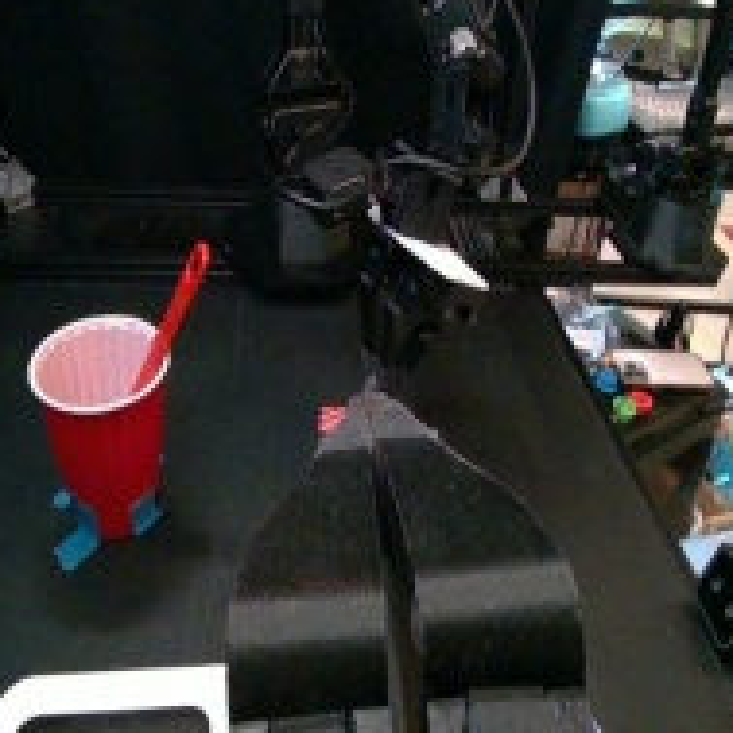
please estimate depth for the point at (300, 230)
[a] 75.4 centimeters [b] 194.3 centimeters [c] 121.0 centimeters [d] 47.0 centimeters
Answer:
[a] 75.4 centimeters
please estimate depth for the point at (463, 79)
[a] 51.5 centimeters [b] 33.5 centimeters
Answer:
[a] 51.5 centimeters
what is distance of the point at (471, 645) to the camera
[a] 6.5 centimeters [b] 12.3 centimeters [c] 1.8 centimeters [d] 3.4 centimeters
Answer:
[a] 6.5 centimeters
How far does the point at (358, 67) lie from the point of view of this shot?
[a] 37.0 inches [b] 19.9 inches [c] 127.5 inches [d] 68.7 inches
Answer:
[a] 37.0 inches
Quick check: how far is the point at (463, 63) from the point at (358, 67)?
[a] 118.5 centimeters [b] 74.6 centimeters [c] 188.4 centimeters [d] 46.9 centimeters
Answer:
[d] 46.9 centimeters
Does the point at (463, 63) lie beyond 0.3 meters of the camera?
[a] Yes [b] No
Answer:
[a] Yes
